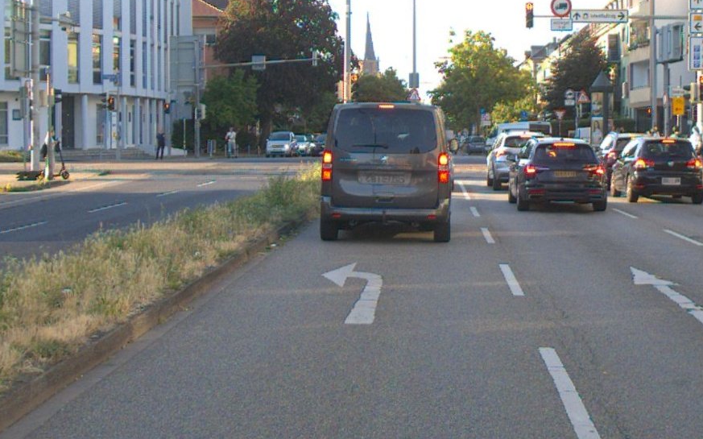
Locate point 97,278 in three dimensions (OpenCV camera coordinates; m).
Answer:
(-2.21, 0.48, 11.56)

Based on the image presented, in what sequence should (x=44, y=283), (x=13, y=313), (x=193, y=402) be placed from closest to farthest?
(x=193, y=402) < (x=13, y=313) < (x=44, y=283)

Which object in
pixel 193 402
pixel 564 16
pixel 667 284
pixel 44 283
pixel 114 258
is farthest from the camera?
pixel 564 16

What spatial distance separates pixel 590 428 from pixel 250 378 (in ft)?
7.88

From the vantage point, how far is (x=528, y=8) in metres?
43.2

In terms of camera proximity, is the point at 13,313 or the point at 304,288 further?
the point at 304,288

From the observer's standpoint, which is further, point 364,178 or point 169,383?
point 364,178

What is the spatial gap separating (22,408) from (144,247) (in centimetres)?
692

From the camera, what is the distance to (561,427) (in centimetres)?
684

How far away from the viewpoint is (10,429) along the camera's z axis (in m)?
6.85

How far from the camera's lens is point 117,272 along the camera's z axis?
37.2 feet

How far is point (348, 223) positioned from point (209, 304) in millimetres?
6682

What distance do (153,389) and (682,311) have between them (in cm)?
524

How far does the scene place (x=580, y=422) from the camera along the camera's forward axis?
692cm

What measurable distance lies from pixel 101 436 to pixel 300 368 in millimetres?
2047

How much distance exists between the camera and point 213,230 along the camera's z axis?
1656cm

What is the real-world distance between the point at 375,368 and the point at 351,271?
593 cm

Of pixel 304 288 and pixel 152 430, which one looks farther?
pixel 304 288

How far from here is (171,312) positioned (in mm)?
10952

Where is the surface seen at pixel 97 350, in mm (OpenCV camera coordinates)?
(-1651, 810, 8636)

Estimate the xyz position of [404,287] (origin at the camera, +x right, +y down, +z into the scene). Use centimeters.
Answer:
(53, 64, 1292)

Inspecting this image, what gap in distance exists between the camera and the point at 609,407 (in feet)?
24.1

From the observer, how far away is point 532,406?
736cm
